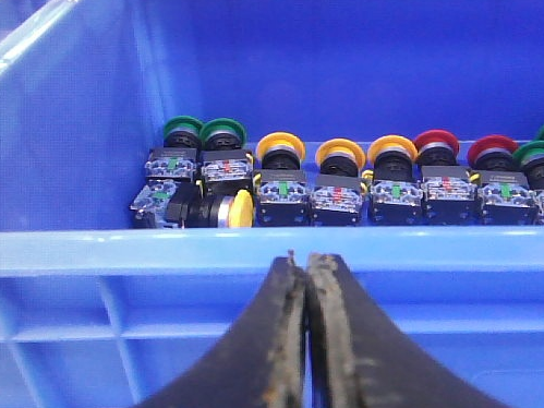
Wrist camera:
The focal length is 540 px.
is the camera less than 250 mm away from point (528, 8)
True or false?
False.

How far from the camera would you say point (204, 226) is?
About 361 mm.

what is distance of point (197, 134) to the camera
About 430 mm.

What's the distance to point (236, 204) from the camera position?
About 360 mm.

